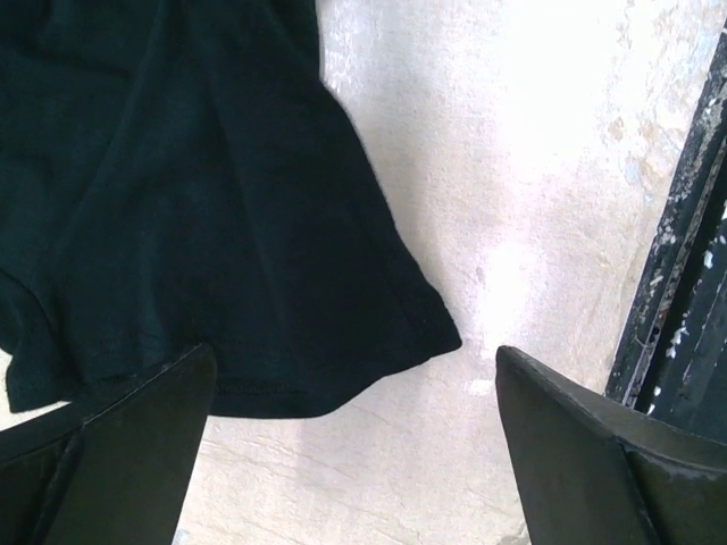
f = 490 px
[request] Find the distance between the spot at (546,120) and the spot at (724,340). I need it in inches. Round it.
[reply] The spot at (724,340) lies at a distance from the spot at (546,120) of about 5in.
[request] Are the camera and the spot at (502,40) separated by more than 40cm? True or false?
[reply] False.
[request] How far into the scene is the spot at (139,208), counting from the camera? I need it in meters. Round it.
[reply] Looking through the camera, the spot at (139,208) is about 0.18m away.
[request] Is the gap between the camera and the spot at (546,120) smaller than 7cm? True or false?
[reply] False.
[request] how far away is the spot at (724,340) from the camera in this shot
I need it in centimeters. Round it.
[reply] From the viewpoint of this photo, the spot at (724,340) is 20cm away.
